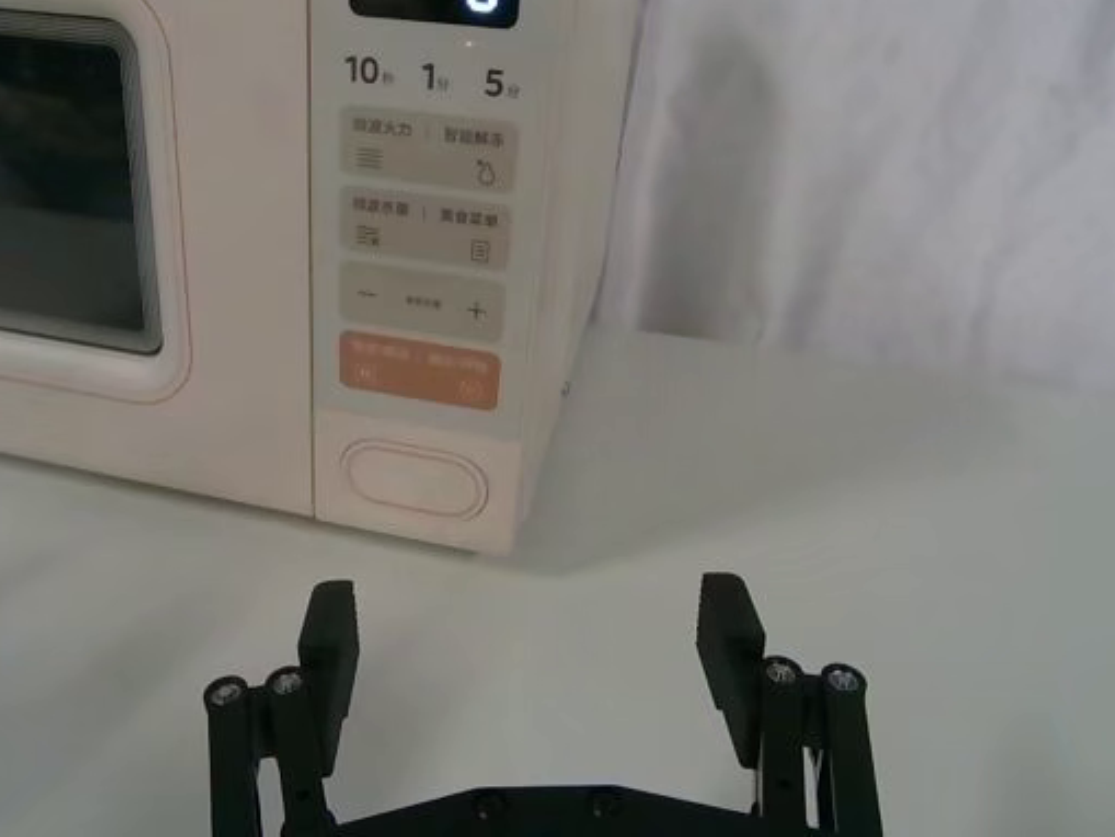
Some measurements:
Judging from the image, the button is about 56 mm long.
